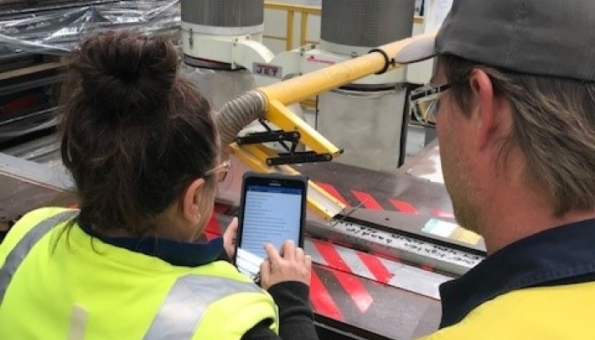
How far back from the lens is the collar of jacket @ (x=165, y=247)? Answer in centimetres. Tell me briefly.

Somewhere near 132 cm.

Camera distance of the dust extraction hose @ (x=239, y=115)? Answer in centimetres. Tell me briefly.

That's 192 cm.

